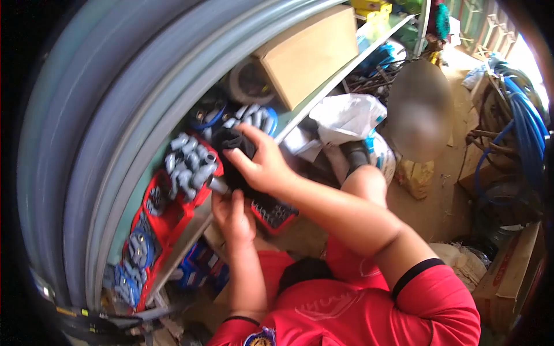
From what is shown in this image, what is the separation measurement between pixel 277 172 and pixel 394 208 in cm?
110.0

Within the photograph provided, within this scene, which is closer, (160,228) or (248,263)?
(248,263)

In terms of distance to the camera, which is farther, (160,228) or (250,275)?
(160,228)

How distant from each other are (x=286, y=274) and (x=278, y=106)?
553 mm

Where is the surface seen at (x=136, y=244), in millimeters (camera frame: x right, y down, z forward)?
(-566, 250, 451)

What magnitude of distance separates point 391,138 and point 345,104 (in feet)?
1.618

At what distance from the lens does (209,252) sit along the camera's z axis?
88.6 centimetres

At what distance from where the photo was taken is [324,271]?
50.6cm

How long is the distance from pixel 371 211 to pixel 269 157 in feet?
0.646

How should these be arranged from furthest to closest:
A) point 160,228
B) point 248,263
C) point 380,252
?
point 160,228, point 248,263, point 380,252

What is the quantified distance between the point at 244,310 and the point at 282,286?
19.2cm

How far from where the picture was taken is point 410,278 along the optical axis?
0.197m

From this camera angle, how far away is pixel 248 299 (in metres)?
0.335

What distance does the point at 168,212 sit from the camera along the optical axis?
61.4 cm

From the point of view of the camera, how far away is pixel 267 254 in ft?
2.324

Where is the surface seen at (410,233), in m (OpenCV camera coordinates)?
(0.229, 0.104, 0.259)

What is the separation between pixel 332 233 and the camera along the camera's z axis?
0.997ft

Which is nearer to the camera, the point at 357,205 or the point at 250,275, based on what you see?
the point at 357,205

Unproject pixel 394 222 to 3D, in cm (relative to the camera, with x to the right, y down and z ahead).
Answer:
(19.6, 8.1, 27.4)

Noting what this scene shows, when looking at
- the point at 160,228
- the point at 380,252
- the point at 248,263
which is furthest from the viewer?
the point at 160,228

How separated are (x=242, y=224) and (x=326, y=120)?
596 mm

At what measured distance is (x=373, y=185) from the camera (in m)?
0.385

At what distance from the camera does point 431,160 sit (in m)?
0.922
